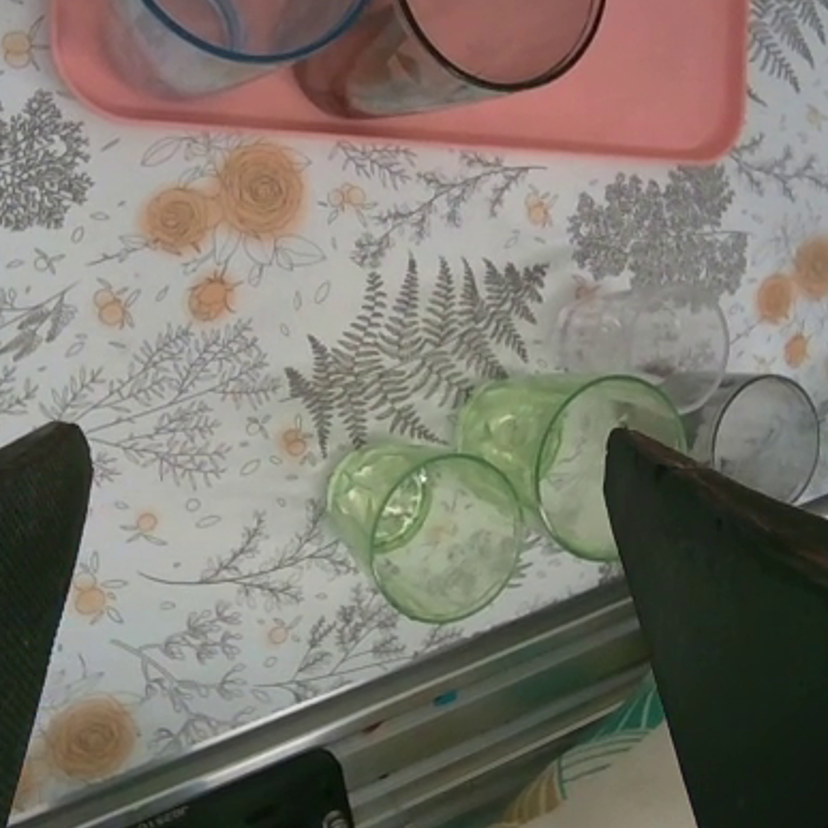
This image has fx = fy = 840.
The sideways correction needed to align the end effector with the tray located at column 655, row 90 is 17.4 cm to the right.
The gripper's remaining advance to be level with the tray located at column 655, row 90 is 33.0 cm.
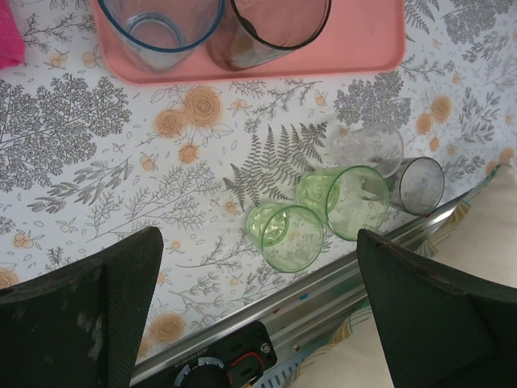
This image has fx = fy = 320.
The sideways correction needed to align the end effector with the tray located at column 361, row 40 is 13.4 cm to the right.
The gripper's remaining advance to be level with the tray located at column 361, row 40 is 34.3 cm.
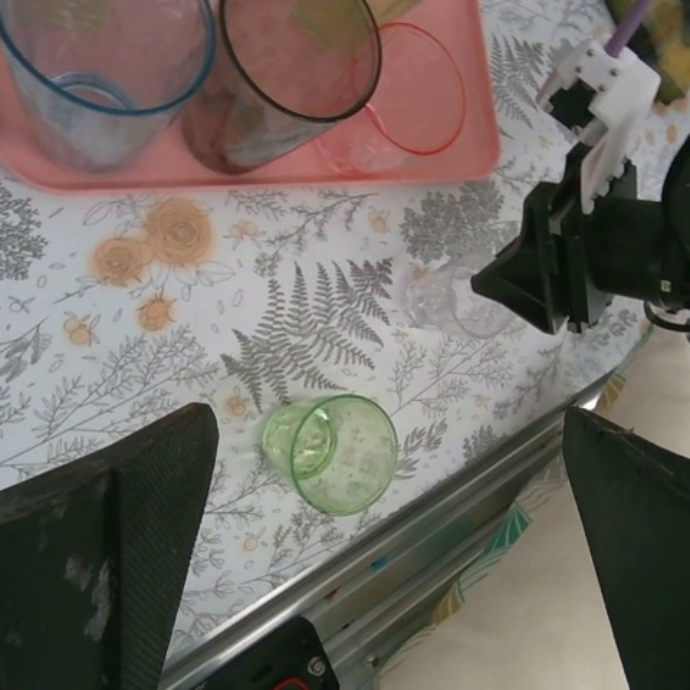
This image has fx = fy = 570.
The sideways correction needed to align the end effector with the tray located at column 166, row 166 is 14.5 cm to the left.
The gripper's remaining advance to be level with the tray located at column 166, row 166 is 24.0 cm.
